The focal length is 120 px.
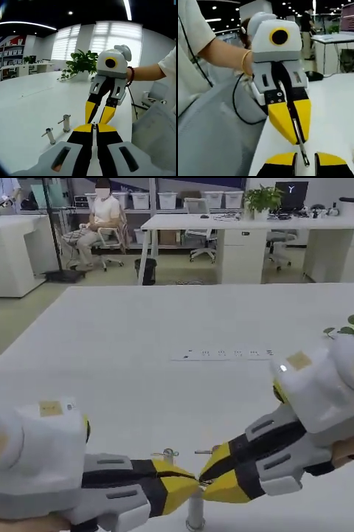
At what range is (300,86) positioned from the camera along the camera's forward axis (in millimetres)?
153

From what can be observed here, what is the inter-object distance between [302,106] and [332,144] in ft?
0.513

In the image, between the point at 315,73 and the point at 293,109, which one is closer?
the point at 293,109

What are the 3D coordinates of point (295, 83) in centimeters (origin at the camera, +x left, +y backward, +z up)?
(-3.9, -15.7, 0.7)

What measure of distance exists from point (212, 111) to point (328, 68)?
6.763ft

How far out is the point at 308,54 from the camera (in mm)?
3542

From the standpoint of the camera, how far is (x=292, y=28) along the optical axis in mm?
152

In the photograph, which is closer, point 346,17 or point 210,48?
point 210,48

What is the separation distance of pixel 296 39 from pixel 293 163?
15.5 centimetres

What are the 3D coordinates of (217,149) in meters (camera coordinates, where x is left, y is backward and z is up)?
(0.121, -0.239, -0.132)

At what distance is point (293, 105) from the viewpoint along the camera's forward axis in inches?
5.33

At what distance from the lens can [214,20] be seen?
4106 millimetres

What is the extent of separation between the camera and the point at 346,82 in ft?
1.361

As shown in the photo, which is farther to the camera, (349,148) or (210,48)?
(210,48)

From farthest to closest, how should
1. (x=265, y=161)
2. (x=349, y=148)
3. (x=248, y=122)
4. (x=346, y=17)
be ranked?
(x=346, y=17) → (x=248, y=122) → (x=265, y=161) → (x=349, y=148)

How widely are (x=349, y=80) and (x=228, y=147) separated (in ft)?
1.657

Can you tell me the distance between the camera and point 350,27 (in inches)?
21.99

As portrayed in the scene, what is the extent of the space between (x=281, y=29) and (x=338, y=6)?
5.799 metres

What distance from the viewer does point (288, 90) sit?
15.9cm

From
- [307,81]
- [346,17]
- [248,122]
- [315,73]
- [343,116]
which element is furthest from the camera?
[346,17]

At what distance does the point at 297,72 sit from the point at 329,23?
551.5 cm

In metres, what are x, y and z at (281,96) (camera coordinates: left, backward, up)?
(-0.018, -0.141, -0.010)

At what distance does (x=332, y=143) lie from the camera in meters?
0.209
